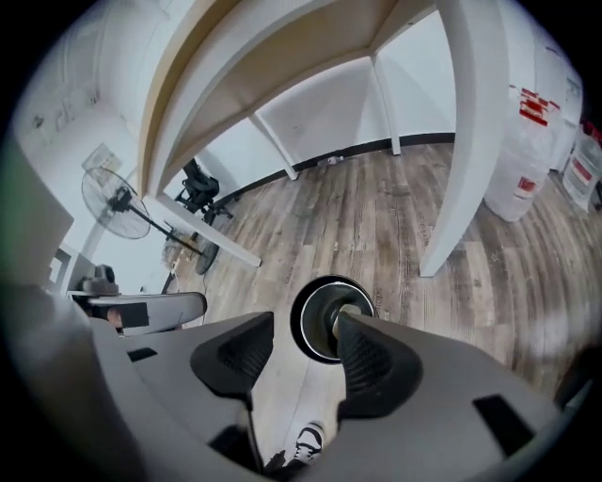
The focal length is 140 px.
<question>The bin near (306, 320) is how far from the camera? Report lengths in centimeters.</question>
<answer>38.2 cm.</answer>
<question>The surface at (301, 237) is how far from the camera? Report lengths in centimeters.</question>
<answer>89.4 cm.</answer>
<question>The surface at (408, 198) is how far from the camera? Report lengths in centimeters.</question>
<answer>66.2 cm.</answer>
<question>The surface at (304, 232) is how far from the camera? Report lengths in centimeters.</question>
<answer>91.0 cm.</answer>
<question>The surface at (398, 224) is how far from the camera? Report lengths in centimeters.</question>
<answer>62.4 cm.</answer>
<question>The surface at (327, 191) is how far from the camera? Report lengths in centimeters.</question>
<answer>101.6 cm.</answer>
